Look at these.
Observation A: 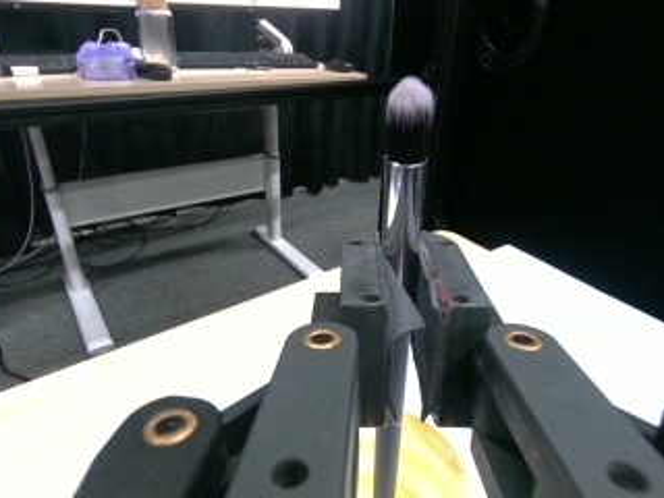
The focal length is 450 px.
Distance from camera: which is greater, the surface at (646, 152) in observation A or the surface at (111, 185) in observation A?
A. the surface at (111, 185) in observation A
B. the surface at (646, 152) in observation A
A
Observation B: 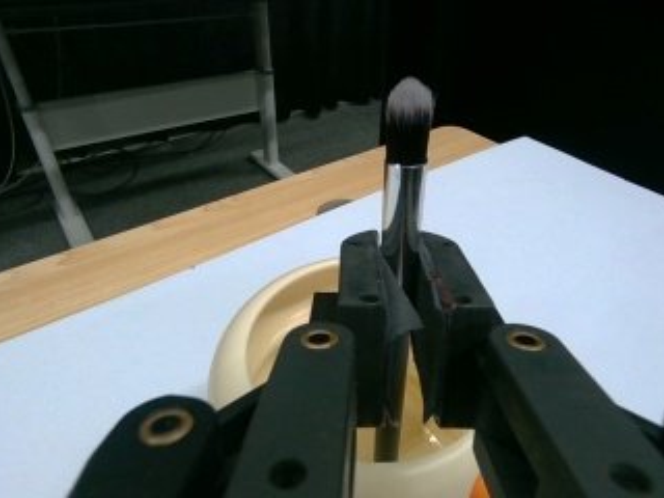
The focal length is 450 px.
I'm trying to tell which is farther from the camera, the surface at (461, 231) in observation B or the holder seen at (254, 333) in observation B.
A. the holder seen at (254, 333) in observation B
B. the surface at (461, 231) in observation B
B
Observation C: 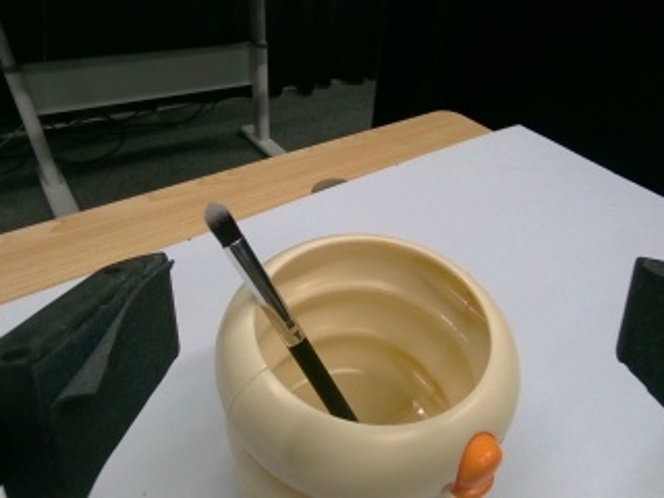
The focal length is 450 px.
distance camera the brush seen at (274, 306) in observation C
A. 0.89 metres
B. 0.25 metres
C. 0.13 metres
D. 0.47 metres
C
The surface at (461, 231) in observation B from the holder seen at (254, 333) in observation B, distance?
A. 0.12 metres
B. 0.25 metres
B
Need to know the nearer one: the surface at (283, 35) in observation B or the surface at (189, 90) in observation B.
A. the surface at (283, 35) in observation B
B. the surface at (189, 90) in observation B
B
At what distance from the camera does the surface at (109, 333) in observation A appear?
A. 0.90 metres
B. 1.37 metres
B
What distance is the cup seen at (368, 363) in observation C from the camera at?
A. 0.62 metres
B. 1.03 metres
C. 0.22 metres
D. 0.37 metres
C
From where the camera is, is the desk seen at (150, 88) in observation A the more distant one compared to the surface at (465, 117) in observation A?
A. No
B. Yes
A
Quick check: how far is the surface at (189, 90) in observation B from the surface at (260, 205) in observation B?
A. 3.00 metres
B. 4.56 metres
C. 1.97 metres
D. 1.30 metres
D
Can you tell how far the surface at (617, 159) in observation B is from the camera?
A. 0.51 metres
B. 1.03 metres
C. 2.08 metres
B
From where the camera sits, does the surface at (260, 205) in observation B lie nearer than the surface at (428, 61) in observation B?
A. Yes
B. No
A
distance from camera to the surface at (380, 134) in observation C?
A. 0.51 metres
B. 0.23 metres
A
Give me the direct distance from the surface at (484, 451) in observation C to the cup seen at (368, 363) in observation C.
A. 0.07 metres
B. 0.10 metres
B
